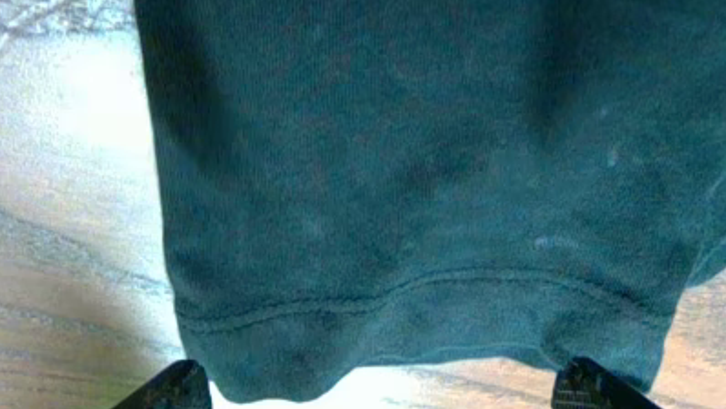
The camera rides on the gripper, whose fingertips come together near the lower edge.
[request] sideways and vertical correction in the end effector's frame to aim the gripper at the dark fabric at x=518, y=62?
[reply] right: 3 cm, then up: 4 cm
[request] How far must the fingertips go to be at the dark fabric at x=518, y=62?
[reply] 6 cm
